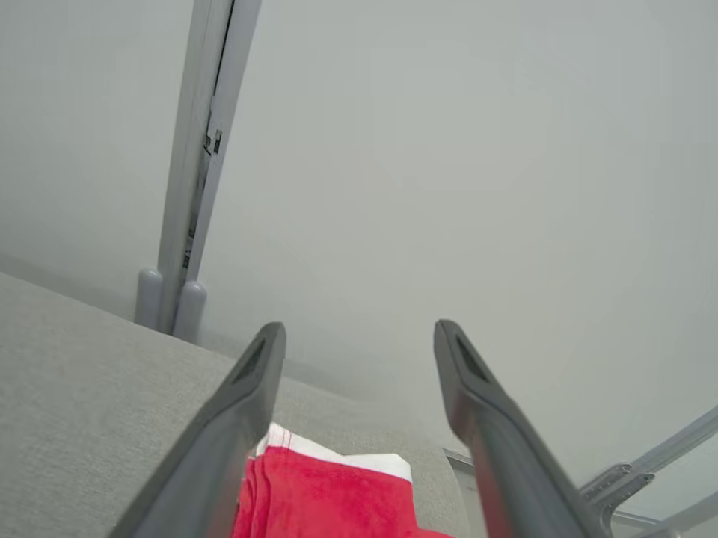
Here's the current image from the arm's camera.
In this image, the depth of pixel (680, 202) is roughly 43.5 cm.
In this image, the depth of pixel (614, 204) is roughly 42.9 cm.
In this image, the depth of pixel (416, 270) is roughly 48.9 cm.
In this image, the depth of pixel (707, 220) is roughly 44.5 cm.
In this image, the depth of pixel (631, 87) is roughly 38.8 cm.
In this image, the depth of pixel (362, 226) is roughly 47.2 cm.
